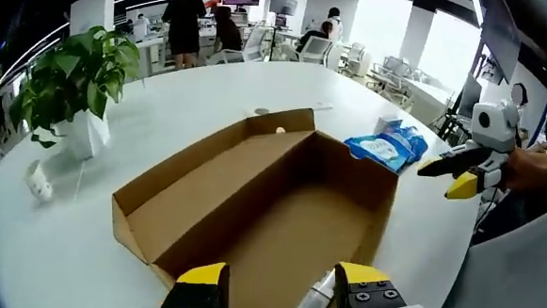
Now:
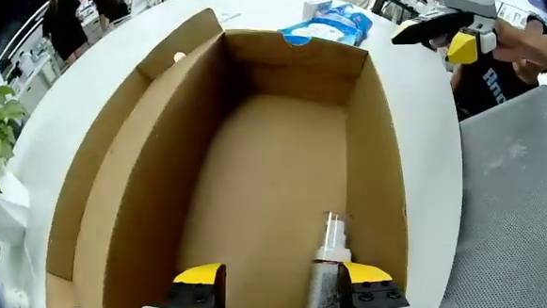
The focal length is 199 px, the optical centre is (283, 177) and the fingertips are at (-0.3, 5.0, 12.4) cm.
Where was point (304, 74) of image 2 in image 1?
[354, 179]
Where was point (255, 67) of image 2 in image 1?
[325, 162]
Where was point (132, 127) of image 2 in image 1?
[222, 170]
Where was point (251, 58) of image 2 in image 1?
[326, 152]
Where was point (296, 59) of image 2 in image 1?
[352, 167]
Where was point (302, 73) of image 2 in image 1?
[354, 178]
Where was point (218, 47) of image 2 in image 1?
[307, 141]
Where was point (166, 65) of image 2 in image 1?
[268, 130]
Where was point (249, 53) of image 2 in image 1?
[325, 148]
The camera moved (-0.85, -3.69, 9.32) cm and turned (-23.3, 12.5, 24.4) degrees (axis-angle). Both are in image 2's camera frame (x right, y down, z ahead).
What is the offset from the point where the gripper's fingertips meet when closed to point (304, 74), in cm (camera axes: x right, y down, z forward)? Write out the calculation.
Same point in image 1: (354, 179)
Lens distortion: too large to triangulate
Depth ≈ 20.1 cm
Right of the camera ≈ 2.3 cm
Down from the camera ≈ -11.5 cm
Offset = (right, down, depth) - fingertips = (2.3, -11.5, 20.1) - (-0.3, 5.0, 12.4) = (2.6, -16.5, 7.7) cm
Between the fingers? no
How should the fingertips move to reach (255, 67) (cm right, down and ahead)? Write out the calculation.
Same point in image 1: (325, 162)
Lens distortion: too large to triangulate
Depth ≈ 19.5 cm
Right of the camera ≈ -3.2 cm
Down from the camera ≈ -12.3 cm
Offset = (right, down, depth) - fingertips = (-3.2, -12.3, 19.5) - (-0.3, 5.0, 12.4) = (-2.9, -17.3, 7.1) cm
Between the fingers? no
